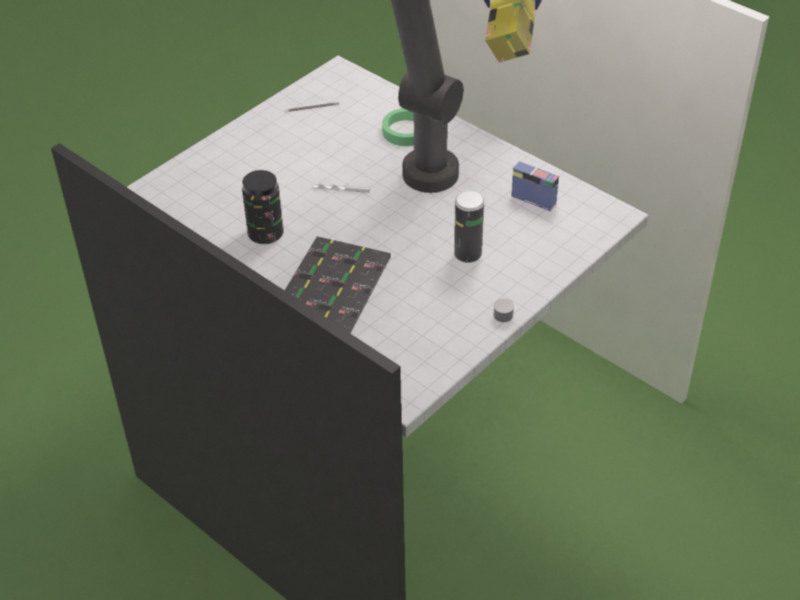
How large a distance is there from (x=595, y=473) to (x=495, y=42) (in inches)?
42.43

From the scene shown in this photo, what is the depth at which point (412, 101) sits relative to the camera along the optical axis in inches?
93.67

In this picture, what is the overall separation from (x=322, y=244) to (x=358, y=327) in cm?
21.8

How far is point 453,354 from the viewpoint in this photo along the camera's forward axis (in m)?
2.197

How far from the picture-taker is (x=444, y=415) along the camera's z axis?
3.155 meters

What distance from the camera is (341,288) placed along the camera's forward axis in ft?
7.550

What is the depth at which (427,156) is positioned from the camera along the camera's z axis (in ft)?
8.087

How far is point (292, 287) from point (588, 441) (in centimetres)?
108.1

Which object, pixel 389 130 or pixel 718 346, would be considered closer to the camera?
pixel 389 130

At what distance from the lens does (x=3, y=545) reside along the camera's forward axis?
2902mm

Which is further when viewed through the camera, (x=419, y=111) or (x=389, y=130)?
(x=389, y=130)

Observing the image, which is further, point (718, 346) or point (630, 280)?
point (718, 346)

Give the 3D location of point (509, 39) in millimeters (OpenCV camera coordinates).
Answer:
(215, -511, 2512)

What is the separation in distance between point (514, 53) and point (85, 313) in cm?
148.4

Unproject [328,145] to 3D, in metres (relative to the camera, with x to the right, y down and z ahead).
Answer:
(-0.146, -0.315, 2.616)

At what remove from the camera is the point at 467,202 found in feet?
7.465

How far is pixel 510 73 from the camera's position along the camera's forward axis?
294.9 centimetres
